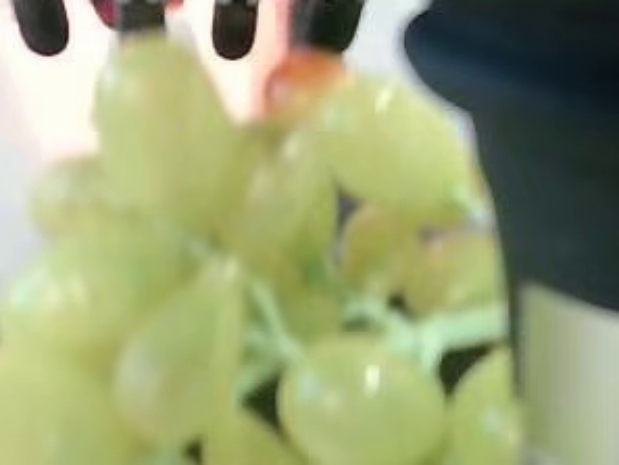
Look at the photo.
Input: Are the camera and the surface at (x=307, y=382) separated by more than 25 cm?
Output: No
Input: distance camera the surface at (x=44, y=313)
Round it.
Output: 10 cm
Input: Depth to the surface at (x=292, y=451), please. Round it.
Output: 10 cm
